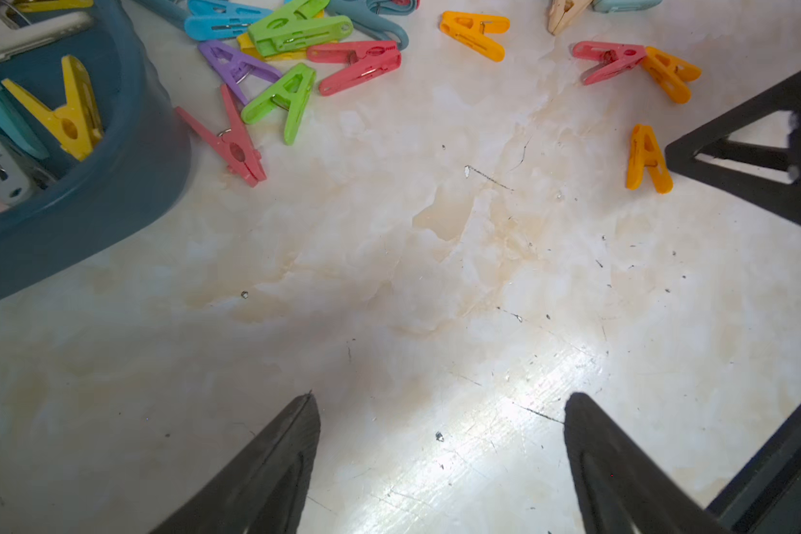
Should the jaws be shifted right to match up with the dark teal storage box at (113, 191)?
No
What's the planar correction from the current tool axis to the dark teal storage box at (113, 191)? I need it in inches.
left by 4.8, up by 1.8
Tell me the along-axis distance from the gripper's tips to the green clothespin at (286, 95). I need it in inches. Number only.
5.4
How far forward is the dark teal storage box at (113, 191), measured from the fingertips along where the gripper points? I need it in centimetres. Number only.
5.4
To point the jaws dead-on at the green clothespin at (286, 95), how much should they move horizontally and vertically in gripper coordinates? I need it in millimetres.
left by 85, up by 72
